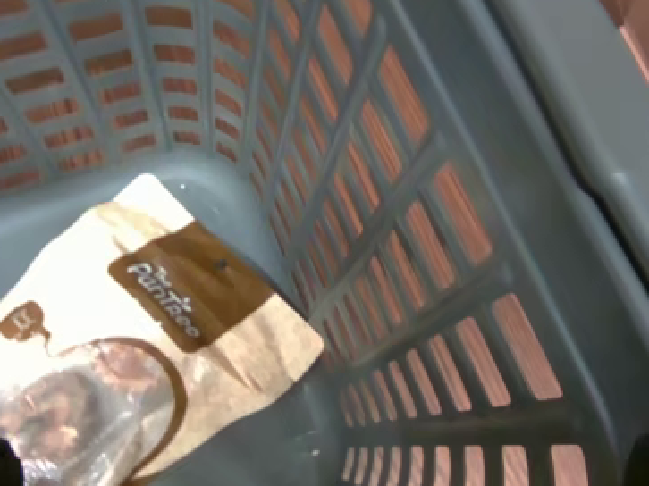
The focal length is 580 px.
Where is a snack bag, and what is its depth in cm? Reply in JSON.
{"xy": [140, 343], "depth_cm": 29.2}
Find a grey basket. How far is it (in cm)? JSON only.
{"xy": [383, 104], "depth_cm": 15.5}
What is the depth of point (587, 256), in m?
0.102
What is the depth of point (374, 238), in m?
0.192
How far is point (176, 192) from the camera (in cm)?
34.3
